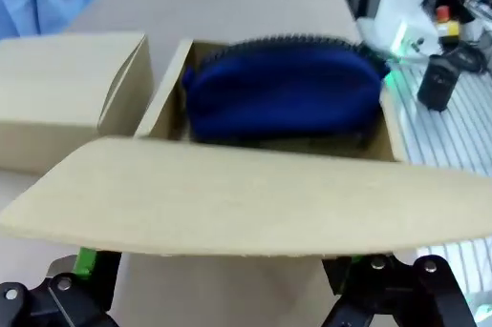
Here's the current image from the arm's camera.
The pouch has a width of 0.106 meters.
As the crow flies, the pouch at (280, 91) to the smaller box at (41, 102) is 0.249 meters.
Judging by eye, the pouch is 0.350 meters from the camera.
